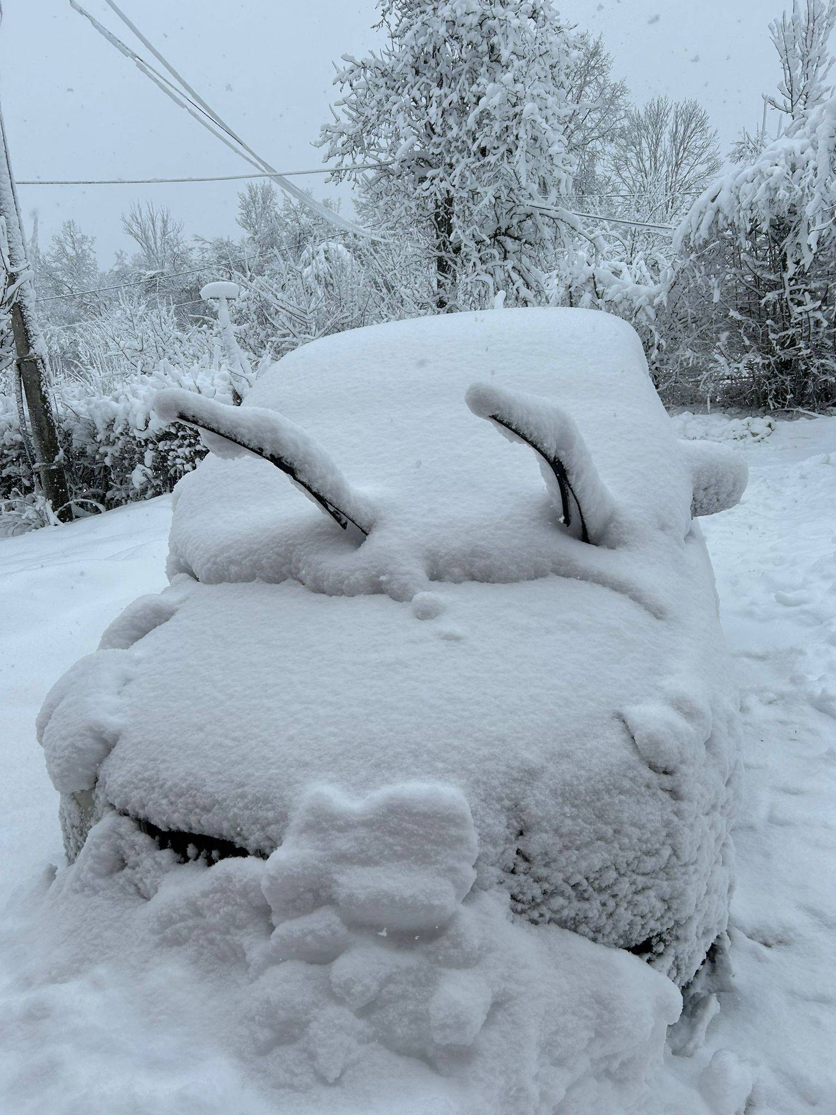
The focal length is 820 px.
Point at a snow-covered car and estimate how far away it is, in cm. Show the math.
Position in the image: (429, 649)
Opposite edges: (50, 772), (708, 560)
Apparent span = sqrt((708 - 50)^2 + (772 - 560)^2) = 691 px
Actual span: about 200.7 cm
Distance from the camera = focal length * actual span / apparent span = 820 * 200.7 / 691 = 238.2 cm
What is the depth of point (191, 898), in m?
2.111
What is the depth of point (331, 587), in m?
2.561
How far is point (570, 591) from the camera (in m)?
2.508
